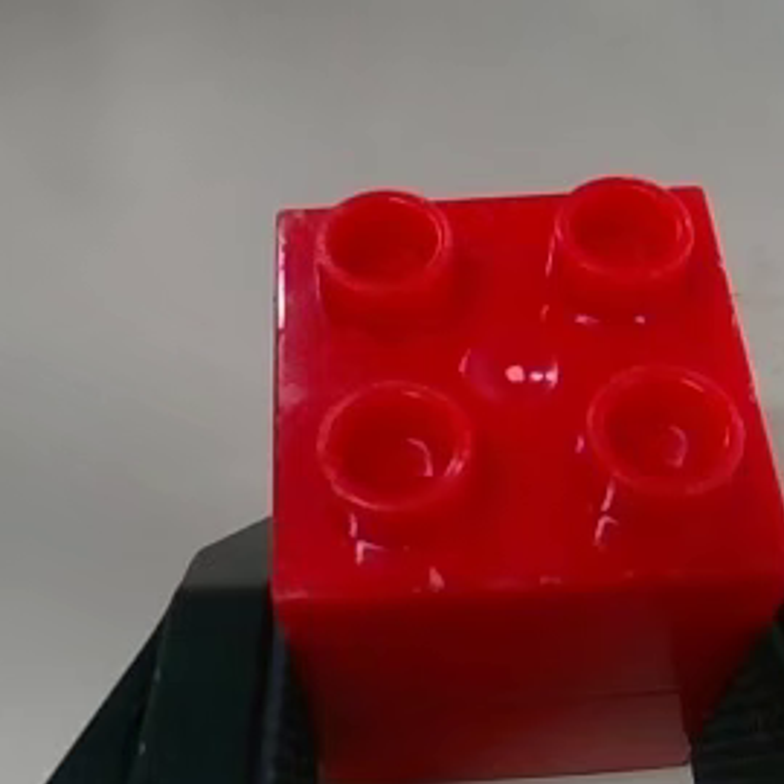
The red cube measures 0.03 m across.
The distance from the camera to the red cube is 0.07 m.
